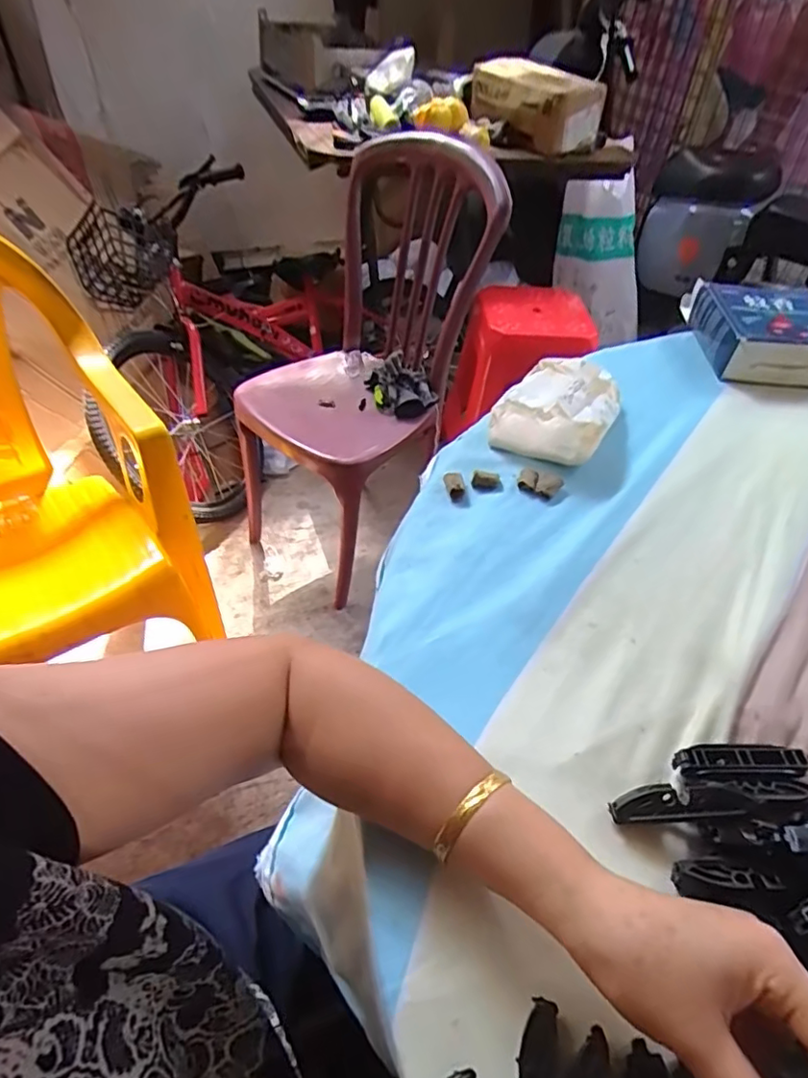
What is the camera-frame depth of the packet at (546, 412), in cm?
57.0
